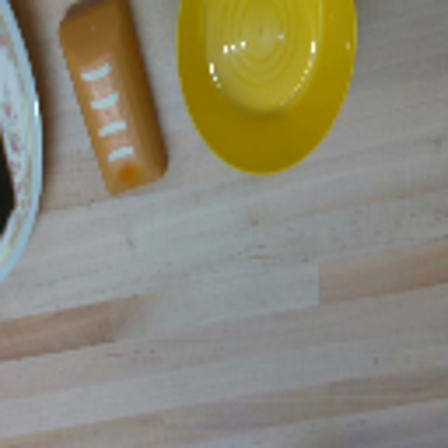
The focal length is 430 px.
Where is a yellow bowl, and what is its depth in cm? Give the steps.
Pixel: (264, 82)
Edge pixels: (183, 87), (348, 87)
Span in the image = 348 - 183 = 165 px
Physical span: about 11.8 cm
Distance = focal length * physical span / span in the image = 430 * 11.8 / 165 = 30.8 cm
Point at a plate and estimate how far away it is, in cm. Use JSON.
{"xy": [22, 127], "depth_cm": 33.3}
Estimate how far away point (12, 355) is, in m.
0.426
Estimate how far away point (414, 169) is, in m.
0.368
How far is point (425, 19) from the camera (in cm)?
33.0
